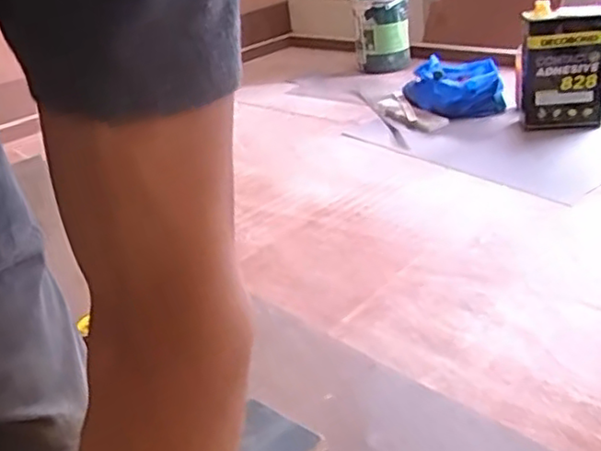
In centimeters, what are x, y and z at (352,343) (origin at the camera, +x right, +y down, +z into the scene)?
(6.7, 15.1, 82.1)

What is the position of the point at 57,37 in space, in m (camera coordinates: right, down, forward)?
(-0.076, -0.059, 0.202)

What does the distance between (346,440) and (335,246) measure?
0.412 metres

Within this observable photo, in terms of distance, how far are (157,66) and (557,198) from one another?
104.2cm

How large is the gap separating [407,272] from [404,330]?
127 millimetres

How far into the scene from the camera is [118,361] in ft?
0.832

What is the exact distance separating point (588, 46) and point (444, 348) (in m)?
0.791

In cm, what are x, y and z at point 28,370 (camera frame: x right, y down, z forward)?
(-20.4, 10.9, 49.0)

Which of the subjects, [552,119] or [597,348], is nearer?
[597,348]

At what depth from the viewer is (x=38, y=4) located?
0.201m

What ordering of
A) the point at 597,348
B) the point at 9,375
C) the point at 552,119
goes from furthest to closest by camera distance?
the point at 552,119 > the point at 597,348 > the point at 9,375

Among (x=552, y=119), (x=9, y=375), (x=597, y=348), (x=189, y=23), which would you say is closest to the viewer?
(x=189, y=23)

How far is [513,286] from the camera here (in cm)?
88.6

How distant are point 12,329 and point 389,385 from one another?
1.376ft

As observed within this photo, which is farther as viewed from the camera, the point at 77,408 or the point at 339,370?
the point at 339,370

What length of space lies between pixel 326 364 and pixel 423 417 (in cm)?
14.7

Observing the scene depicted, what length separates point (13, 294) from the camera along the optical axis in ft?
1.612

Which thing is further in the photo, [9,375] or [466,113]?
[466,113]

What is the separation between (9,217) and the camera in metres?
0.479

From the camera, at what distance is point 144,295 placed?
233 millimetres

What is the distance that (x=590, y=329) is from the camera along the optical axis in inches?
31.35

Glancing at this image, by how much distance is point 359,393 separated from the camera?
0.740 m

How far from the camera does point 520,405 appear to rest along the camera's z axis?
2.248 ft
